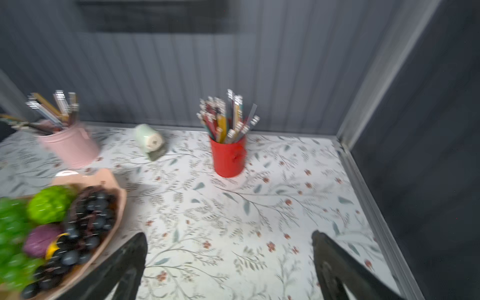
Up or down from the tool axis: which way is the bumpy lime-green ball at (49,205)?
down

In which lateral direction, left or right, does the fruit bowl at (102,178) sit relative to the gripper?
left

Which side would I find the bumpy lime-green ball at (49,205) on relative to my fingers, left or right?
left

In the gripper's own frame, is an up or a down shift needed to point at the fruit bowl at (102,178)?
down

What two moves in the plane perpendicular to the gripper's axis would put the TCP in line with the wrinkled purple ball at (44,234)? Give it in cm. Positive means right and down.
(-33.9, 18.5)

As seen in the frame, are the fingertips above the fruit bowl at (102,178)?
no

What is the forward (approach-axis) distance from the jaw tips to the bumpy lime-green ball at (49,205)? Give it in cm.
18.1

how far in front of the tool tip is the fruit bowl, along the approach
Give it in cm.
25.8

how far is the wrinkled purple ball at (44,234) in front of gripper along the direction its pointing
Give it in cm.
14.7

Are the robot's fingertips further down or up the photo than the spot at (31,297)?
up

